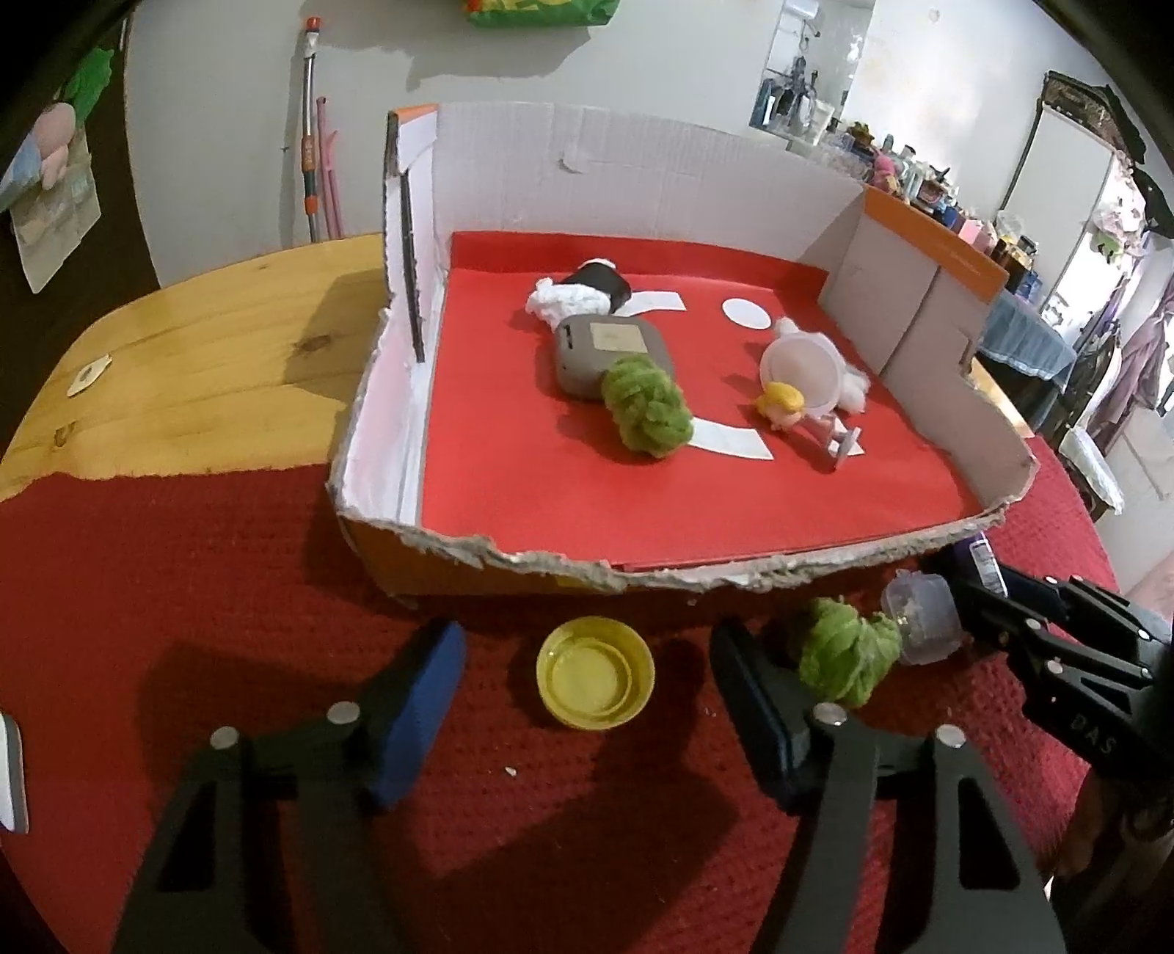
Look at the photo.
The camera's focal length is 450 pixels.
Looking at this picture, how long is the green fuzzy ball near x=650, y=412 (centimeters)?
4

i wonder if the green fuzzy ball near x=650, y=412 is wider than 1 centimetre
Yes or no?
Yes.

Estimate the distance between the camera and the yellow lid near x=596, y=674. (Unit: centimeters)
12

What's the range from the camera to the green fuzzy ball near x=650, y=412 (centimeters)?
15

